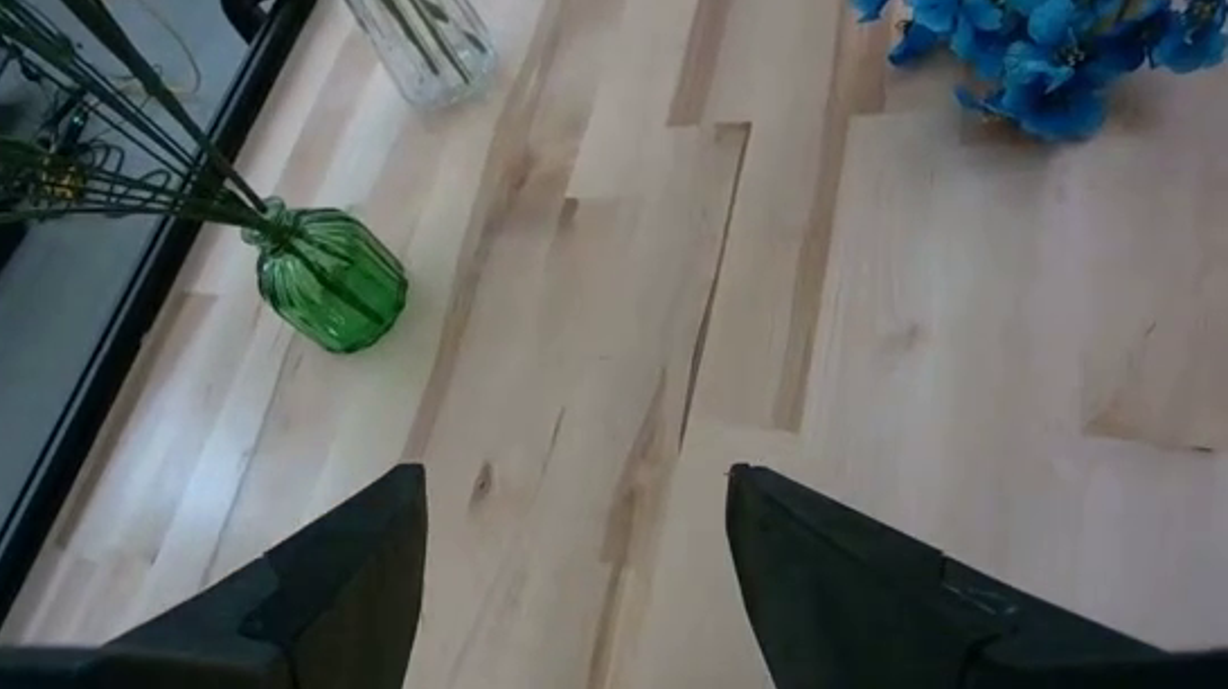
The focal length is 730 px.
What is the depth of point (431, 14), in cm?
40.9
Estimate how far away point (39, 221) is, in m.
2.373
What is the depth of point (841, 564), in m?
0.076
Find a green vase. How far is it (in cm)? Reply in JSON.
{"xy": [330, 271], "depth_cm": 36.2}
